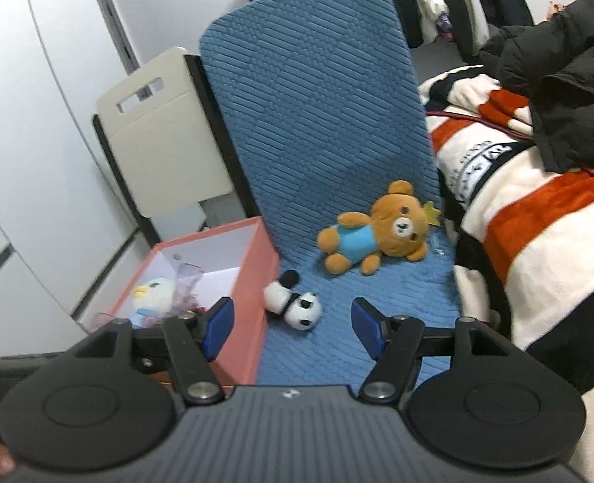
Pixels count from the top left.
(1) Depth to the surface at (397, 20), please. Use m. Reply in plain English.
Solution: Roughly 0.368 m.
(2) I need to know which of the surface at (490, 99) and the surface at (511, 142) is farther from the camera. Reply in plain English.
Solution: It's the surface at (490, 99).
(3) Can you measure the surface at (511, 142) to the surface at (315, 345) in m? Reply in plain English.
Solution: roughly 0.468 m
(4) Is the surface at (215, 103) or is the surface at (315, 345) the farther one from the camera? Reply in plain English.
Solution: The surface at (215, 103) is further.
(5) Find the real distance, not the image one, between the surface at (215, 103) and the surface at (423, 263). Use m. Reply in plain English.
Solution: That's roughly 0.492 m.
